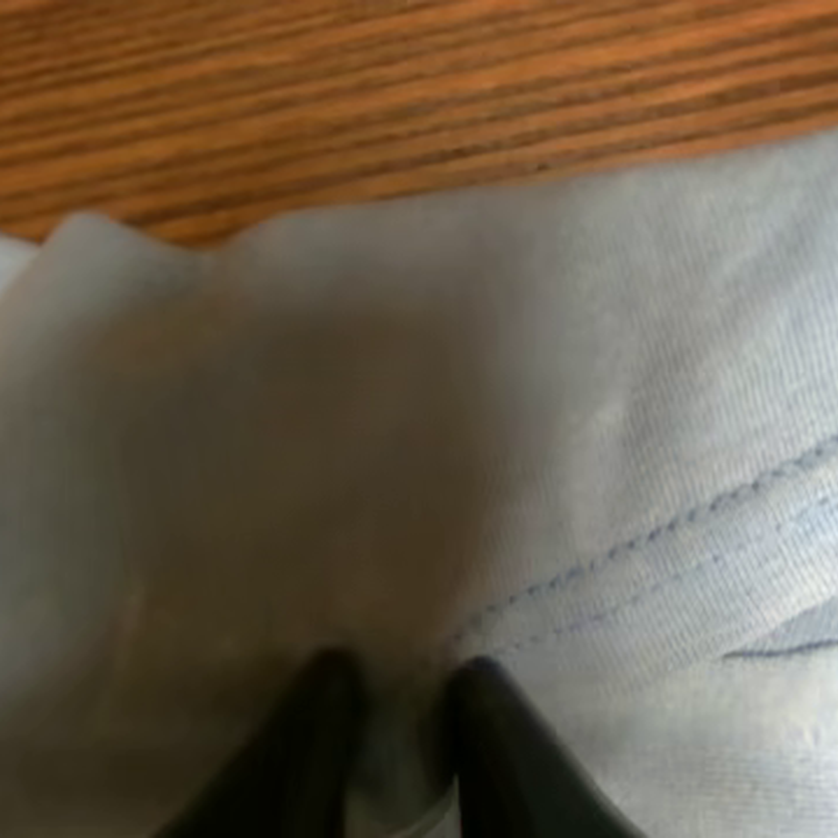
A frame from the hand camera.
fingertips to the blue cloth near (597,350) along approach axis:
15 mm.
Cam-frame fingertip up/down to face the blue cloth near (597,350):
Up.
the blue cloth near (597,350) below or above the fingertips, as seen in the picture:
Above.
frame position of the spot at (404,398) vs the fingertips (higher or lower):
Higher.
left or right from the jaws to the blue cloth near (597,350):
Right.
